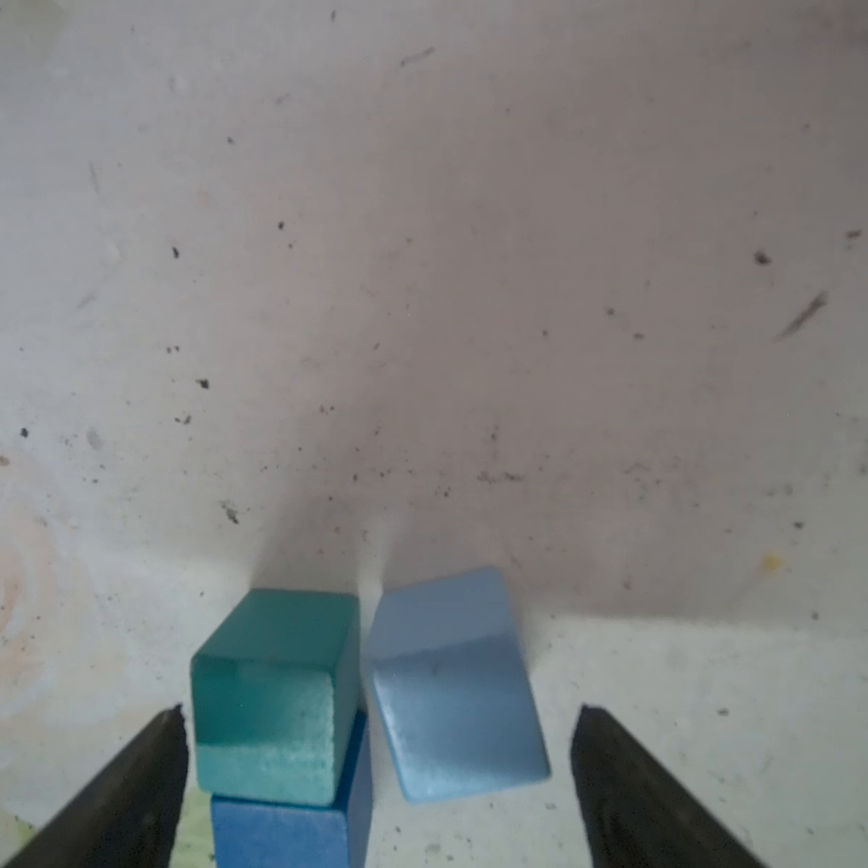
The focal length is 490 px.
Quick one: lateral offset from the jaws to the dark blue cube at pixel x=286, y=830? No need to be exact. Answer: I'd say 0.02 meters left.
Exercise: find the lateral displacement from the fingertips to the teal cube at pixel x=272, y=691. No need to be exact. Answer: It comes to 0.02 meters left.
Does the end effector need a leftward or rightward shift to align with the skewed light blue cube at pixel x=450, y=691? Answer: It's right for the skewed light blue cube at pixel x=450, y=691.
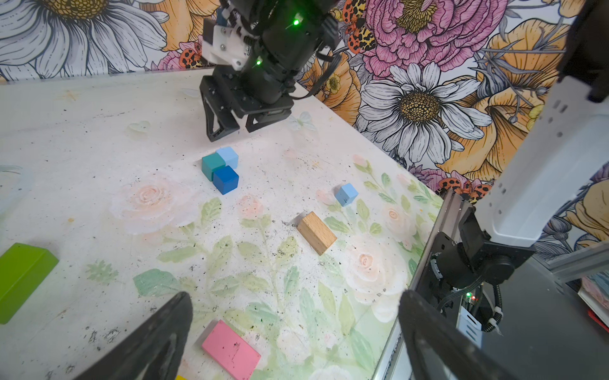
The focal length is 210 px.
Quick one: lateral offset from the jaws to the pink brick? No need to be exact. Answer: I'd say 0.07 meters left.
